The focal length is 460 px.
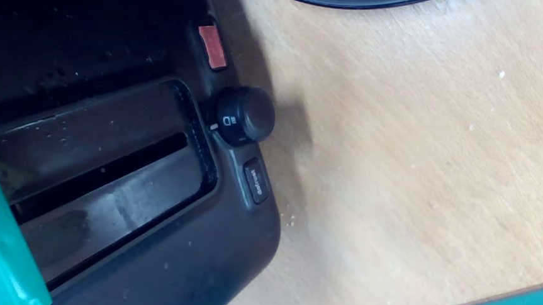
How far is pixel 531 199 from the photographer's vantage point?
0.28 meters

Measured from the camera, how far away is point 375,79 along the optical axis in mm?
309

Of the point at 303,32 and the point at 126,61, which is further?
the point at 303,32

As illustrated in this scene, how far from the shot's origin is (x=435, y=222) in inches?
12.30

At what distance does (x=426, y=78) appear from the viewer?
0.954 feet

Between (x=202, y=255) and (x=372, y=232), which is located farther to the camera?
(x=372, y=232)

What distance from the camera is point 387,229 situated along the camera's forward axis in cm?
33.4

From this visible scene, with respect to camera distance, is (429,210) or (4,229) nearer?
(4,229)

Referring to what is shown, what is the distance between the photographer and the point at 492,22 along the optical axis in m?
0.26

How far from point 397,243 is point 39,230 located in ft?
0.77

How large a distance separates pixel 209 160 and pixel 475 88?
0.548ft

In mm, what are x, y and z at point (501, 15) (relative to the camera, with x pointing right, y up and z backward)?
(128, 76, -259)

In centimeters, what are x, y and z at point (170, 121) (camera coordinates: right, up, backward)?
(-5.8, 1.8, -27.0)

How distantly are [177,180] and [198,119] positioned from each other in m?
0.04

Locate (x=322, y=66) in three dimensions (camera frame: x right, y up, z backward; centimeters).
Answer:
(3.6, 6.1, -32.8)

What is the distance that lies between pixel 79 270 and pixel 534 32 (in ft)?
0.86

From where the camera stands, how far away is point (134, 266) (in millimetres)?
233

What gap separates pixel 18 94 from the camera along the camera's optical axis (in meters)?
0.21

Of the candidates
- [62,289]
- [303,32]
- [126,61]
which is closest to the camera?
[62,289]

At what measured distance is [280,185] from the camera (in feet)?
1.24

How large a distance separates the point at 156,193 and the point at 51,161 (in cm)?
5.8

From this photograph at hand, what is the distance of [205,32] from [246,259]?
0.15 meters

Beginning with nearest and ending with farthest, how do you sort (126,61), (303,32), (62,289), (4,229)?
(4,229)
(62,289)
(126,61)
(303,32)
